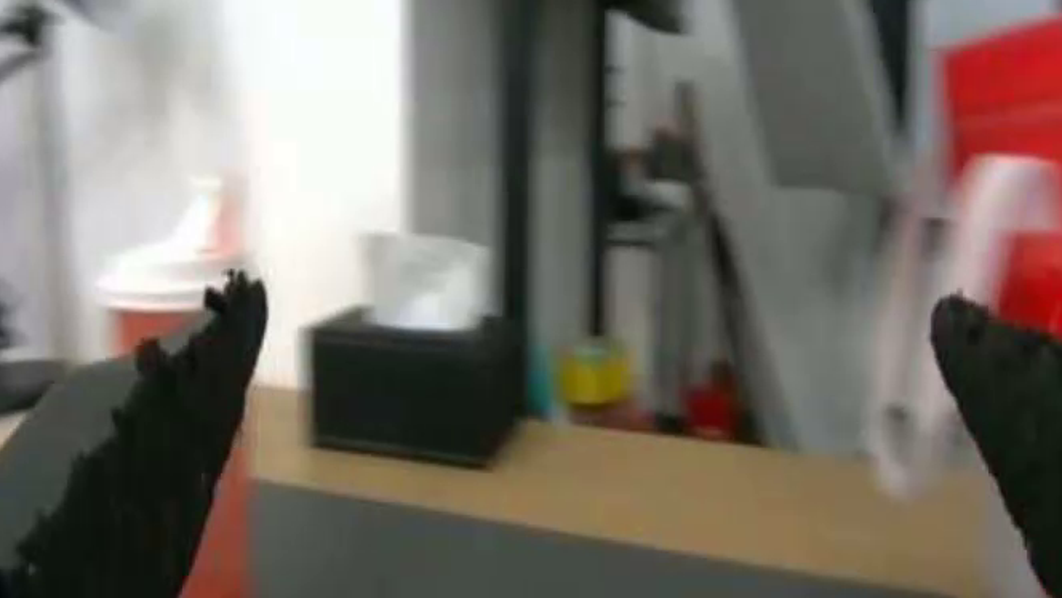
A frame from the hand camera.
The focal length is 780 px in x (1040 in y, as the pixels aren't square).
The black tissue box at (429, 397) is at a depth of 77.8 cm.
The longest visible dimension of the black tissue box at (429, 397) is 21.9 cm.
